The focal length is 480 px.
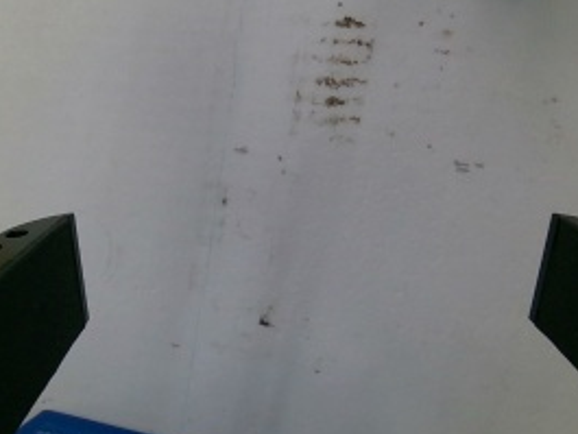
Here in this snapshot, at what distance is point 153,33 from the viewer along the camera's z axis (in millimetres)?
280

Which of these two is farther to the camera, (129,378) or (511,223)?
(129,378)

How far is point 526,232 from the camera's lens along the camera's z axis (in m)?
0.269

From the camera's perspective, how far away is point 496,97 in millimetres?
267

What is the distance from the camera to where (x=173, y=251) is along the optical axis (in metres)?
0.285

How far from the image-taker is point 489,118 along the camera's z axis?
0.268m

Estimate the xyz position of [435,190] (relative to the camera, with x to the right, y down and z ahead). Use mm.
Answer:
(82, -15, 272)

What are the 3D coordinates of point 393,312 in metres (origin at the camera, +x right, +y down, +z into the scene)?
(0.060, 0.056, 0.277)

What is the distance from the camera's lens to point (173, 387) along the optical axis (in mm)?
289

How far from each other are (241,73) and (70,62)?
10.7 centimetres

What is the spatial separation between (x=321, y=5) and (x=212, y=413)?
0.824ft

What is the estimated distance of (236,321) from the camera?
284 millimetres

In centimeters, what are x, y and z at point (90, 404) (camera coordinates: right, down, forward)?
(-12.7, 11.9, 29.4)

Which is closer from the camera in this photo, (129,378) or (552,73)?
(552,73)

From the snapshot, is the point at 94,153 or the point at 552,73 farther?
the point at 94,153

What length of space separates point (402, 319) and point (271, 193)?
10.5 cm

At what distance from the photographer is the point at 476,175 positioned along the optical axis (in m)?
0.270

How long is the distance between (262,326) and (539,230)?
6.54 inches

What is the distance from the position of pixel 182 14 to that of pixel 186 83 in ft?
0.136

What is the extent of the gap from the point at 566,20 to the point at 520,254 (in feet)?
0.423

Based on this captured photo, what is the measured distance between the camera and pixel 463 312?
27.4cm
